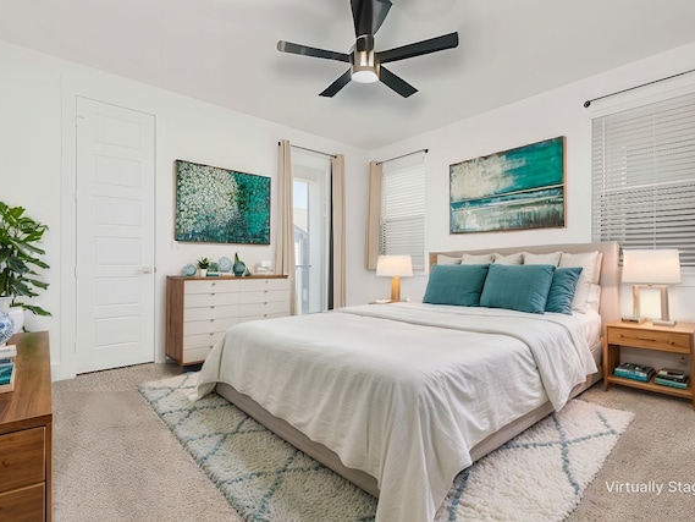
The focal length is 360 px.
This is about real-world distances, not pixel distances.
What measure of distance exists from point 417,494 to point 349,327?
121 cm

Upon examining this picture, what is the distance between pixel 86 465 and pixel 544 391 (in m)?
2.42

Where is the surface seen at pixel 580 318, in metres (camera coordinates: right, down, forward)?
(1.77, 0.44, 2.70)

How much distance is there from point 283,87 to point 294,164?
4.31ft

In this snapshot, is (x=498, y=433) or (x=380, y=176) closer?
(x=498, y=433)

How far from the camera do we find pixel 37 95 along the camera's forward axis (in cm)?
307

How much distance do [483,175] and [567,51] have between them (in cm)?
139

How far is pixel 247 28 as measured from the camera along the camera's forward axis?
2716 mm

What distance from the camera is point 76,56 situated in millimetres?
3133

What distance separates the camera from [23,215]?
299cm

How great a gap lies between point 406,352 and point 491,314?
1319mm

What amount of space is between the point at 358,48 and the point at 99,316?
315 centimetres

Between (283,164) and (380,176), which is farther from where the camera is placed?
(380,176)

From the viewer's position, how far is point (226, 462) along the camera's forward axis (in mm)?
1799

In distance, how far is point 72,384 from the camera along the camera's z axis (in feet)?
9.78

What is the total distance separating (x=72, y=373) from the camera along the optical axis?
125 inches

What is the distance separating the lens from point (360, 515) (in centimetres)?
142

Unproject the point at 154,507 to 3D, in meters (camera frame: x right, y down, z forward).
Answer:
(-0.80, 1.02, 1.50)

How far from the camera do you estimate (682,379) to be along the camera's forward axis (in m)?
2.50

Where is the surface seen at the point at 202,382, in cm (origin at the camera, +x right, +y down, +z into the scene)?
(-102, 85, 256)

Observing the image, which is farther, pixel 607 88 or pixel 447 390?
pixel 607 88

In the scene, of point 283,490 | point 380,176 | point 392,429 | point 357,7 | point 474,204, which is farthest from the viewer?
point 380,176

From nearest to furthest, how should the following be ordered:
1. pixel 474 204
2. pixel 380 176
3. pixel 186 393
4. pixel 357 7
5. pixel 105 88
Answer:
pixel 357 7 → pixel 186 393 → pixel 105 88 → pixel 474 204 → pixel 380 176
